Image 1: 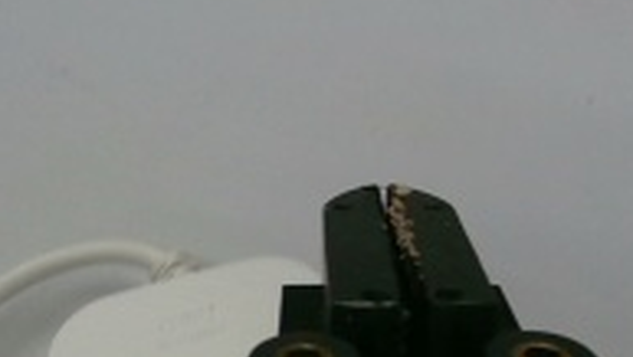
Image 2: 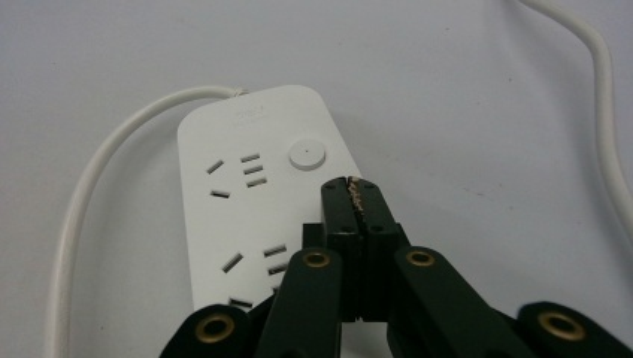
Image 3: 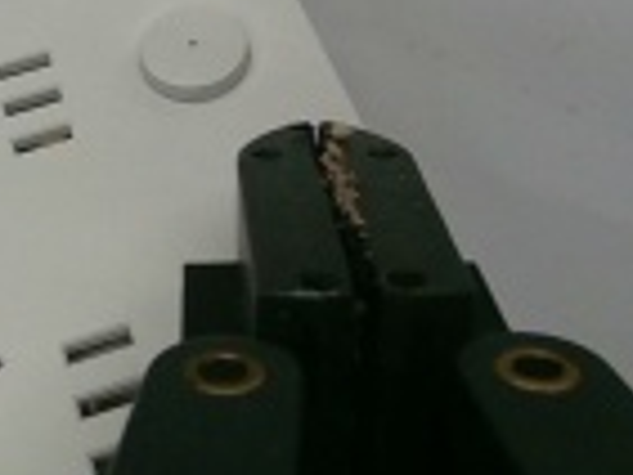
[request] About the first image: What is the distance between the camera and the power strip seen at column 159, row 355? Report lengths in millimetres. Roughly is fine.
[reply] 157 mm
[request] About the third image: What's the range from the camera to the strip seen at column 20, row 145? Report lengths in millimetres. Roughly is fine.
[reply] 122 mm
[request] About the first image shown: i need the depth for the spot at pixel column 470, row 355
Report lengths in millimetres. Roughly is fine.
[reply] 78 mm
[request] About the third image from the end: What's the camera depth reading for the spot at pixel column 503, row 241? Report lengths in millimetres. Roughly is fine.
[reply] 217 mm
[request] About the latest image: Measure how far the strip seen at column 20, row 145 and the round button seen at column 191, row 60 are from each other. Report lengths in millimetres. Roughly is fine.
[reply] 25 mm
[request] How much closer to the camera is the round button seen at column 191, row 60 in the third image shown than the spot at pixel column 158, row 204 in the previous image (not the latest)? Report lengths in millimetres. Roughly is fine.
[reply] 32 mm
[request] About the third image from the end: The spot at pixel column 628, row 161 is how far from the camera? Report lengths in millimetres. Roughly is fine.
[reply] 240 mm
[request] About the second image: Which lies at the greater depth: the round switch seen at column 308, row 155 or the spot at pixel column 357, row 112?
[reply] The spot at pixel column 357, row 112
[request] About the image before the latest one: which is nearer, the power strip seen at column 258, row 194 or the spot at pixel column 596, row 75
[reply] The power strip seen at column 258, row 194
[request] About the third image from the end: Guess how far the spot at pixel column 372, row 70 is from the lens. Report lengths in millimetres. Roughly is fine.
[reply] 287 mm
